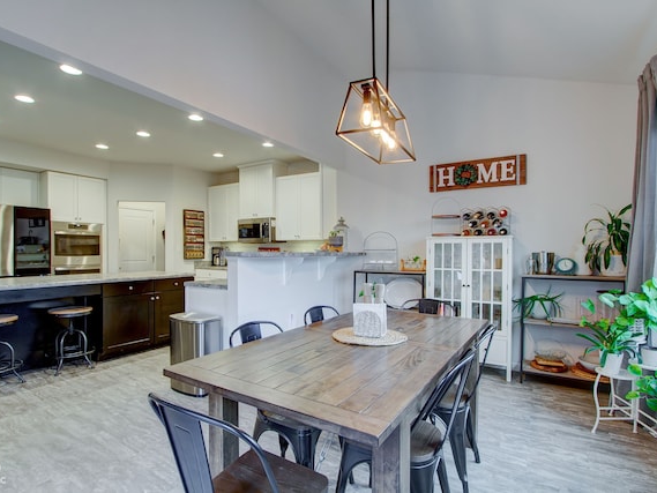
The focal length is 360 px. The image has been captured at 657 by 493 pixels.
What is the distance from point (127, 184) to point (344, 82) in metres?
4.04

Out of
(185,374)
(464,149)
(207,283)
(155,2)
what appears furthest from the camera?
(464,149)

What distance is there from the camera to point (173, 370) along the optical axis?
151cm

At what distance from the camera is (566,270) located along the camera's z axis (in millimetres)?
3545

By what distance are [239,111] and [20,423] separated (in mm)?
2901

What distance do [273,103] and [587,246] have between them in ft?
11.0

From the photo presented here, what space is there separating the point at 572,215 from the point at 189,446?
3.94 m

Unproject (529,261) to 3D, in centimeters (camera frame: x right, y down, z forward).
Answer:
(209, 16, 376)

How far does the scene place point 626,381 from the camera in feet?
9.24

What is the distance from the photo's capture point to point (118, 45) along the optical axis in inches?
81.7

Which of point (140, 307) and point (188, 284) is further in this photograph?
point (140, 307)

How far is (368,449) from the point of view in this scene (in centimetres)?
145

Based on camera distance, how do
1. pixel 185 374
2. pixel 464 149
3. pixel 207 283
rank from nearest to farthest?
1. pixel 185 374
2. pixel 207 283
3. pixel 464 149

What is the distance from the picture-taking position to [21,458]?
7.06 ft

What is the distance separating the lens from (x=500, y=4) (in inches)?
102

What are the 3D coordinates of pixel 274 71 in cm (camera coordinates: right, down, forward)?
(-52, -169, 341)

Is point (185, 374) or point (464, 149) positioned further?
point (464, 149)

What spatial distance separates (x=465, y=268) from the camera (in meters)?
3.79

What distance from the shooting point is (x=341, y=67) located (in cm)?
436

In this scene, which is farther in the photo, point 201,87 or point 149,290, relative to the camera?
point 149,290

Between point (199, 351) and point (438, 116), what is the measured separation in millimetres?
3659

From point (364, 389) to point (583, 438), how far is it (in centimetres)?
216

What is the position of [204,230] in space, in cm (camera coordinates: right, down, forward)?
(-236, -31, 674)
